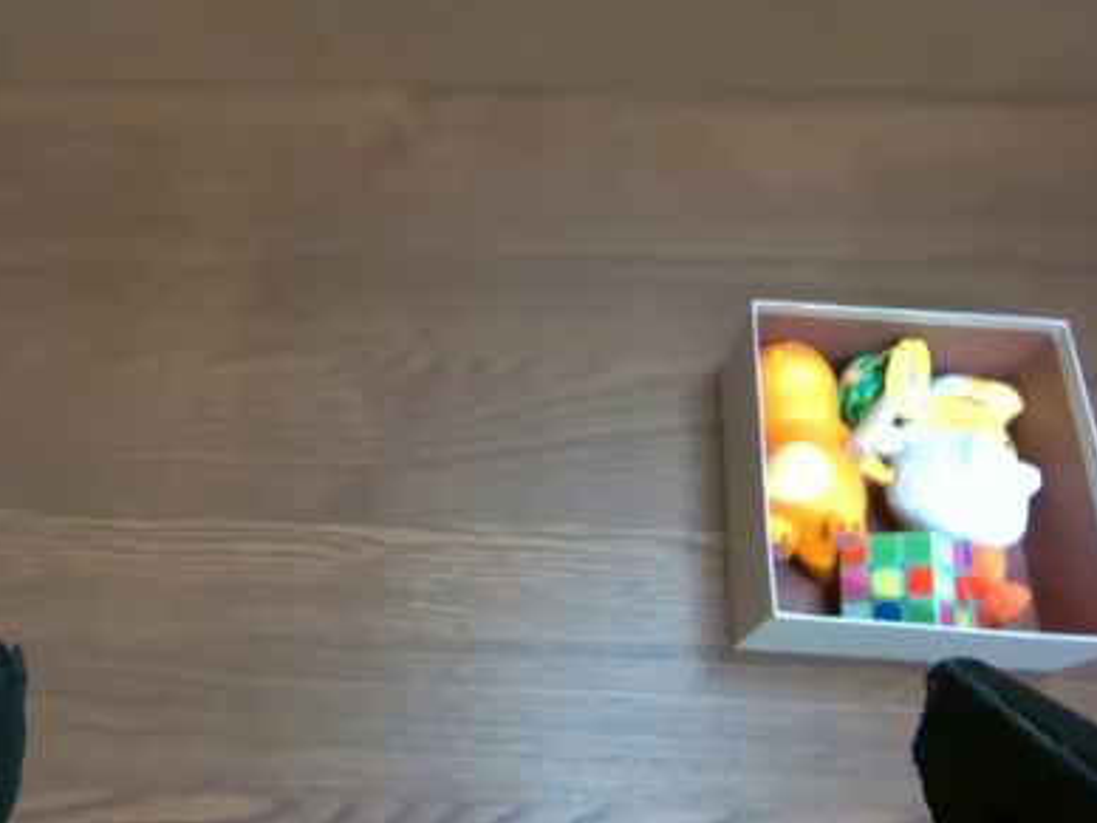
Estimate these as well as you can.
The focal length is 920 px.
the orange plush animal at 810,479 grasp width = 5.0 cm
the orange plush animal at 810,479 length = 13.9 cm
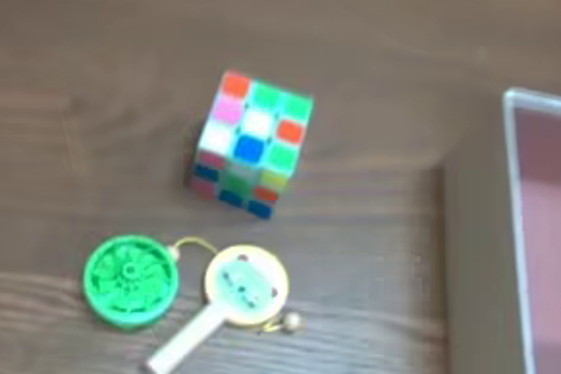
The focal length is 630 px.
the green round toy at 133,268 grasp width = 5.1 cm
